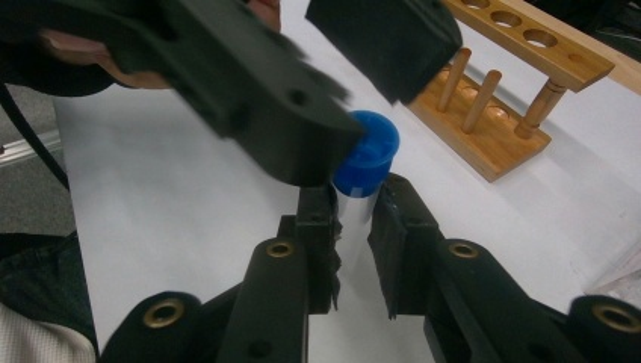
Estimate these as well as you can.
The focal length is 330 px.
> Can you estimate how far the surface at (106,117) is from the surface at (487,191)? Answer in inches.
~13.2 inches
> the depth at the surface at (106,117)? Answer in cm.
It's about 29.7 centimeters away.
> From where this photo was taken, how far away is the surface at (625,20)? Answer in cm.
I'd say 154.5 centimeters.
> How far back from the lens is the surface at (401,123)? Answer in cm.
The surface at (401,123) sits about 30.0 centimeters away.
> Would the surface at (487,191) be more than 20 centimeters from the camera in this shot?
Yes
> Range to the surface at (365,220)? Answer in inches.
The depth is 3.7 inches.
